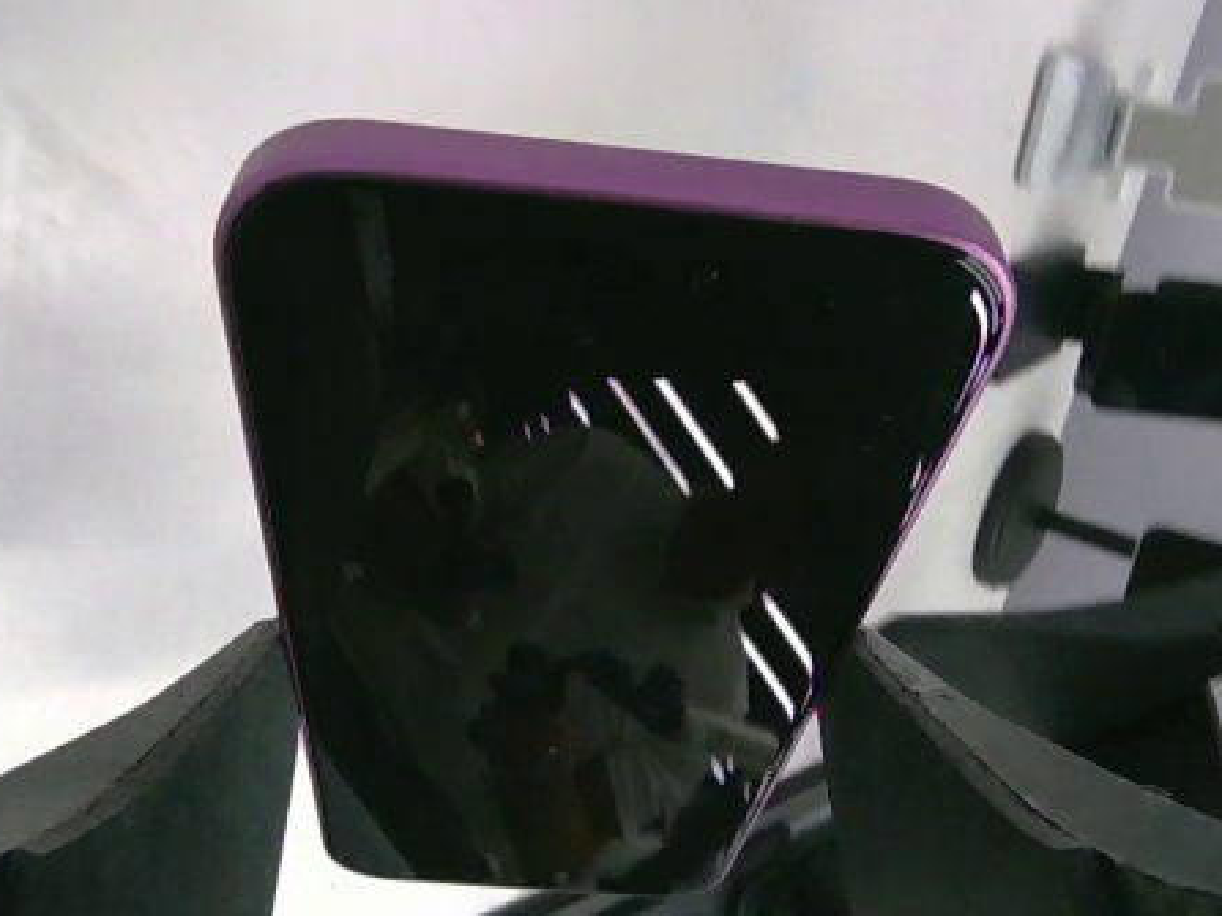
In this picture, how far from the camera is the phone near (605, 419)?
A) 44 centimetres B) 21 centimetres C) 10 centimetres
C) 10 centimetres
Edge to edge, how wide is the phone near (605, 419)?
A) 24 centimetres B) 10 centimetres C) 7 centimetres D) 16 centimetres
C) 7 centimetres
